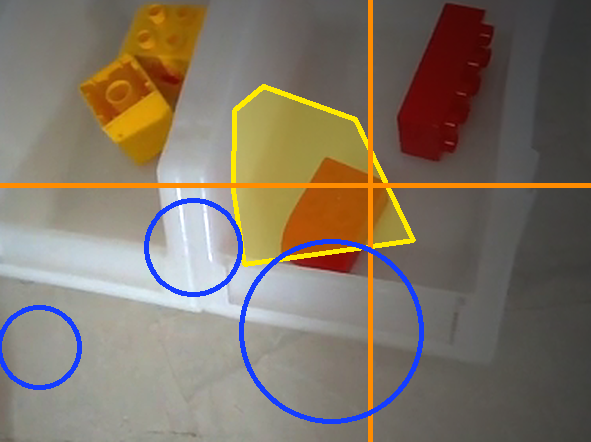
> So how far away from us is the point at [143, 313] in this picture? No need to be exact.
12 inches.
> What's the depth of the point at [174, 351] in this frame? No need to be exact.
11 inches.
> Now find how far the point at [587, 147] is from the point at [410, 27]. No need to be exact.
4 inches.
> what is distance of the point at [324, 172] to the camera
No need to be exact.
11 inches.
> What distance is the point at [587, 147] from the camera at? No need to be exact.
11 inches.
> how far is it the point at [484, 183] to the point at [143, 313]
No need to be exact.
7 inches.
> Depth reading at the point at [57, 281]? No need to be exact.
11 inches.
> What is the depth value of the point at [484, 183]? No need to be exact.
11 inches.
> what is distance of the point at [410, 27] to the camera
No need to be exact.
13 inches.
